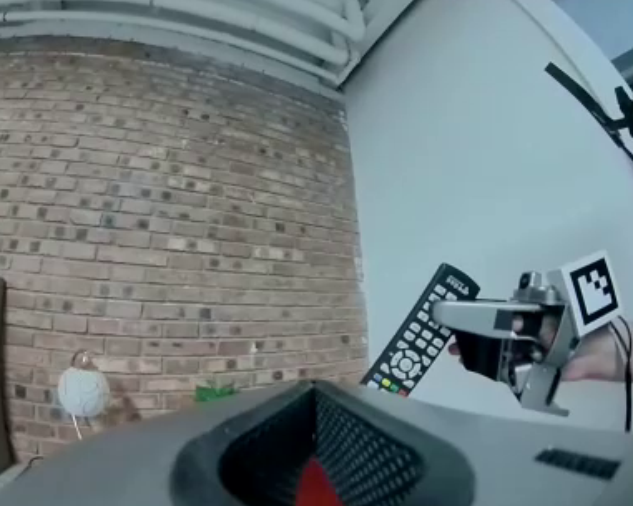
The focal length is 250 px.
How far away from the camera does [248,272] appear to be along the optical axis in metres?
0.931

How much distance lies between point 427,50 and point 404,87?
23.0cm

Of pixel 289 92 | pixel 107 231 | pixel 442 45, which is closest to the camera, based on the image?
pixel 107 231

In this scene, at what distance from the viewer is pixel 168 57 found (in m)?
0.976

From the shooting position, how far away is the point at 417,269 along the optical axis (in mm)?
984

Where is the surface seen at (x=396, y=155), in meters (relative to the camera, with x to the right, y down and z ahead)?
(0.385, -0.473, 1.139)

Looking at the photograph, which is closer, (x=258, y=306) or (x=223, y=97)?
(x=258, y=306)

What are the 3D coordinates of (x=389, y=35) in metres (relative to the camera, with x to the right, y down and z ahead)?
(0.453, -1.338, 1.231)

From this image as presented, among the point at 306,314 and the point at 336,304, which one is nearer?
the point at 306,314

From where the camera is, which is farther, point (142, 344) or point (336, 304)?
point (336, 304)

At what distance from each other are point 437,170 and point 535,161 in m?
0.379

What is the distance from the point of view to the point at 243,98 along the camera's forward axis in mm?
1131

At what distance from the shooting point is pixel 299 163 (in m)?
1.196

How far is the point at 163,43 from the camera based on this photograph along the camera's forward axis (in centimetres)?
97.7

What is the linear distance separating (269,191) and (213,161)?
272mm

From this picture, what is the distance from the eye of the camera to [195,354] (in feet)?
2.496

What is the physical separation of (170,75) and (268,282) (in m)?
1.106

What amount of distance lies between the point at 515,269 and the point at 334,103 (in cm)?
138.6

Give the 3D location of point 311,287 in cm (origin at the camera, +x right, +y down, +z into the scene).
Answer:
(-2.1, 14.8, 105.2)

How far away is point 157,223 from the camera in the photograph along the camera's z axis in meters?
0.802

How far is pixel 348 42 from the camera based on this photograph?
1163 millimetres

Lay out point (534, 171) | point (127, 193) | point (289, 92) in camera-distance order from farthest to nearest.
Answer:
point (289, 92)
point (127, 193)
point (534, 171)

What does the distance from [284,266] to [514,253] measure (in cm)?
83.2
